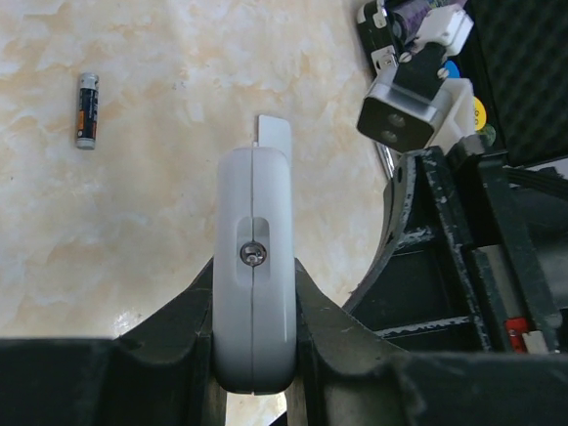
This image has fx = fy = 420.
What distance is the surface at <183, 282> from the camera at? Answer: approx. 278 mm
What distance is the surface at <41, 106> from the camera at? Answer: approx. 217 mm
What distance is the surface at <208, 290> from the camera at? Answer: approx. 112 mm
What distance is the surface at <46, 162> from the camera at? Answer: approx. 218 mm
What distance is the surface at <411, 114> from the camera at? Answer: approx. 220 mm
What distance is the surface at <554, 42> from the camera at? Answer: approx. 566 mm
